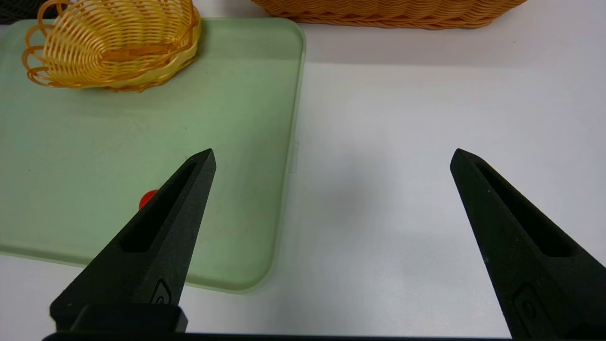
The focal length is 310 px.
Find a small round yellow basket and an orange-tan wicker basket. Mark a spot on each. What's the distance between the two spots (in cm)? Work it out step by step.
Small round yellow basket: pixel (120, 43), depth ≈ 33.1 cm
Orange-tan wicker basket: pixel (434, 14), depth ≈ 27.0 cm
Difference in the image plane ≈ 31.5 cm
Depth difference = 33.1 - 27.0 = 6.1 cm
Distance = sqrt(difference in the image plane^2 + depth difference^2) = sqrt(31.5^2 + 6.1^2) = 32.1 cm
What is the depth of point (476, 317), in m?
0.232
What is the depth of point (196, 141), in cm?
30.6
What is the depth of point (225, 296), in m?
0.266
